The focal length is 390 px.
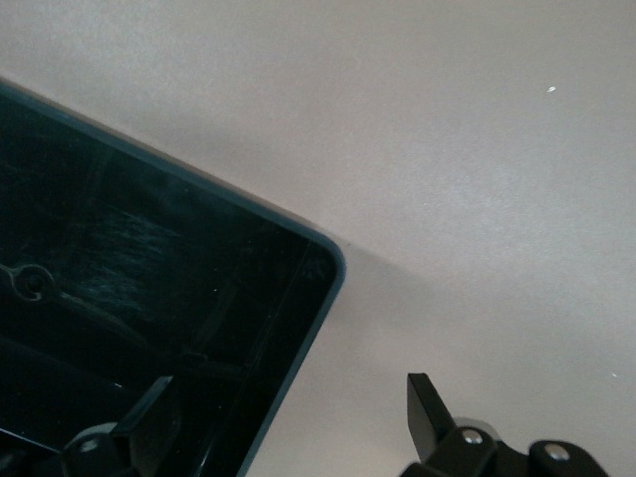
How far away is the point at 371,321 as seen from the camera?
25.1cm

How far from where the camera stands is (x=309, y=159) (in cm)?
23.4

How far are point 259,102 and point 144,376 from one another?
0.18m

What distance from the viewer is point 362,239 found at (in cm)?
24.2

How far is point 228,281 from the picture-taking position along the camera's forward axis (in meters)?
0.24

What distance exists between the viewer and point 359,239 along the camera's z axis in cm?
24.2

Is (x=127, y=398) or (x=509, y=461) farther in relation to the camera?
(x=127, y=398)

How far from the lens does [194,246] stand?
0.23 metres

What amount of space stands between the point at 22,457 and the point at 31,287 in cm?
17.0

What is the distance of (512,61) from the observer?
0.744 feet

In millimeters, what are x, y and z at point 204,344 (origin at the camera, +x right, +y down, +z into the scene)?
(-71, 67, 243)

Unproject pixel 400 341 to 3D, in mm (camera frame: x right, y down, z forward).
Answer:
(54, 68, 254)

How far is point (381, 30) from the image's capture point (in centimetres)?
22.4

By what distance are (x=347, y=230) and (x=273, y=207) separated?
0.05m

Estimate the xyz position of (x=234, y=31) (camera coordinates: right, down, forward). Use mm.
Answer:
(-48, -120, 223)

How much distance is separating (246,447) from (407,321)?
5.41 inches

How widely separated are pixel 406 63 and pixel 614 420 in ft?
0.91

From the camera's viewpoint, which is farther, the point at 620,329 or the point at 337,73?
the point at 620,329

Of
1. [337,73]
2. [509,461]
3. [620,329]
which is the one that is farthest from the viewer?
[620,329]

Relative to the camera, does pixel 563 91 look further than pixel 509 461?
Yes

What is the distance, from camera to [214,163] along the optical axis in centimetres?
23.4

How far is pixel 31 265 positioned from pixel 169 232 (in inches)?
3.41

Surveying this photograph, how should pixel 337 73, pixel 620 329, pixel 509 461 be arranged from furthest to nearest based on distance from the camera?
pixel 620 329 → pixel 337 73 → pixel 509 461
